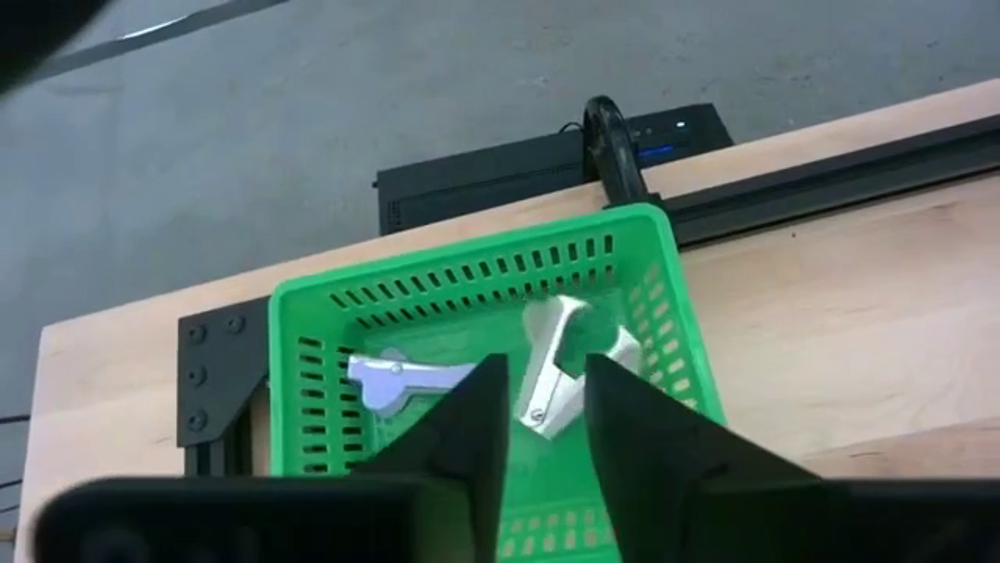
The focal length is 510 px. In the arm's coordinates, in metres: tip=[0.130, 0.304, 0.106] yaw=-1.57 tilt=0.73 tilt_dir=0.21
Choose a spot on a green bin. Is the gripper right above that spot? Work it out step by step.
Green bin: pixel (314, 305)
Going straight down, the gripper lands at: (576, 420)
Error right in the image ≈ -0.100 m
Error up in the image ≈ 0.044 m
Image right, in the arm's axes = (cos(yaw), sin(yaw)) = (cos(-1.57), sin(-1.57)) = (0.001, -1.000)
Image up, in the arm's axes = (-sin(yaw), cos(yaw)) = (1.000, 0.001)
Move = error right * image right + error up * image up = -0.100 * (0.001, -1.000) + 0.044 * (1.000, 0.001) = (0.044, 0.100) m
Target = tip + move = (0.130, 0.304) + (0.044, 0.100) = (0.174, 0.404) m
Distance to move = sqrt(0.044^2 + 0.100^2) = 0.109 m
Lined up (within 0.02 m)? 0.109 >= 0.02, so no
